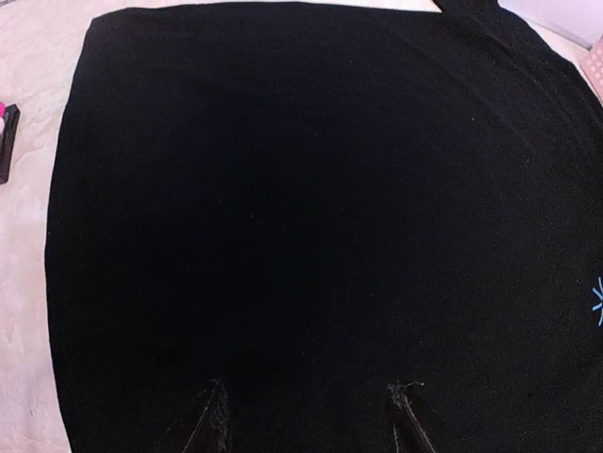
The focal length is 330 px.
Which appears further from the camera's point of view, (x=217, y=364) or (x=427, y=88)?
(x=427, y=88)

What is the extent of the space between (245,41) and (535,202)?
0.957 feet

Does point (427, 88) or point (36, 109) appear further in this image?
point (427, 88)

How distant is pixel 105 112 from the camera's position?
207 millimetres

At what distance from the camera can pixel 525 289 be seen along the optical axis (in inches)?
8.69

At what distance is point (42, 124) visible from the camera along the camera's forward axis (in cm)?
19.7

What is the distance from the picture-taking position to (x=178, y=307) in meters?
0.18

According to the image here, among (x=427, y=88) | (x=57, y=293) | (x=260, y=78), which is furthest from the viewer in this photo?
(x=427, y=88)

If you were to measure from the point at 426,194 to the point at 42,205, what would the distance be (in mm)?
272

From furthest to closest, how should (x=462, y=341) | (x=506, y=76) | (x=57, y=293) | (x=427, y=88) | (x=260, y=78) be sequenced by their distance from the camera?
(x=506, y=76) > (x=427, y=88) > (x=260, y=78) > (x=462, y=341) > (x=57, y=293)

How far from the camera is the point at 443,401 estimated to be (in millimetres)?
183

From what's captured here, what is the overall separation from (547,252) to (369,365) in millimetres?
192

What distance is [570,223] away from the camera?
0.25 meters

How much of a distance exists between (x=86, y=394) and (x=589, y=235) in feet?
1.46

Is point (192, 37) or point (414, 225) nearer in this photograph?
point (414, 225)

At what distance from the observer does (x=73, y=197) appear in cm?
18.4

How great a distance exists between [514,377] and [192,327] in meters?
0.23

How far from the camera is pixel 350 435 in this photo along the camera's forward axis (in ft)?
0.55

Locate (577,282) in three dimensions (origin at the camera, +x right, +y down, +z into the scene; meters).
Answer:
(0.257, 0.052, 0.234)

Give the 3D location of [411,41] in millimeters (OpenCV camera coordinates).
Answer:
(108, -184, 286)

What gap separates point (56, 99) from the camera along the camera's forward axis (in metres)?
0.21

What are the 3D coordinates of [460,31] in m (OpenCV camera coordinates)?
(0.183, -0.226, 0.311)

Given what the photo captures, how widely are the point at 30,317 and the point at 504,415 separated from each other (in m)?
0.33
